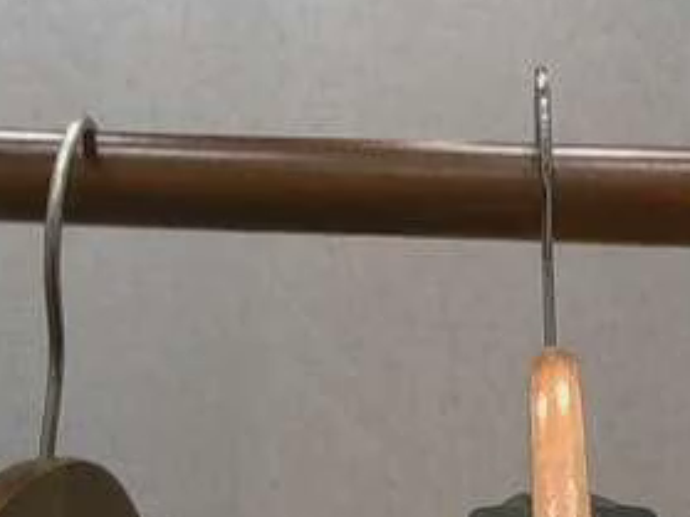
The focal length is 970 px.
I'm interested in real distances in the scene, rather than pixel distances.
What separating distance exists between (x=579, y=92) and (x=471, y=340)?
45.5 cm

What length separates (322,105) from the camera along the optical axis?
164.2 cm

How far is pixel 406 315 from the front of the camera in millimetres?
1634

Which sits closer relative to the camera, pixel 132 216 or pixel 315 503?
pixel 132 216

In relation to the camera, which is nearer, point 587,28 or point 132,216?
point 132,216

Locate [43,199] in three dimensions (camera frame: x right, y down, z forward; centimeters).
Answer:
(-7.5, -1.5, 26.1)

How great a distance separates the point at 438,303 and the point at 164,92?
547 millimetres

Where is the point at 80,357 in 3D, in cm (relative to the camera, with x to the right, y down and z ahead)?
(-42.2, 16.4, 166.5)

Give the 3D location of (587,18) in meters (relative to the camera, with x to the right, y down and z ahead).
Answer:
(0.407, -0.404, 1.604)

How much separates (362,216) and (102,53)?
4.637ft

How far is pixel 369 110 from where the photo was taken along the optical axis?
166.3 cm

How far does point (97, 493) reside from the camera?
0.933ft

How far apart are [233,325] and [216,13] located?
0.501 metres

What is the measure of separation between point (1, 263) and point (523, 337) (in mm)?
866

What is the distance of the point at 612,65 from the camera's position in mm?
1603

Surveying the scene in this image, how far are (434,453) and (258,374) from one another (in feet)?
1.052

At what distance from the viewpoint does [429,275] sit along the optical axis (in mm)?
1626

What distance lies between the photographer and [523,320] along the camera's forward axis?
160.8cm

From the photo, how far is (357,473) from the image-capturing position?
1627mm

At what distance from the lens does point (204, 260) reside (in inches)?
65.97
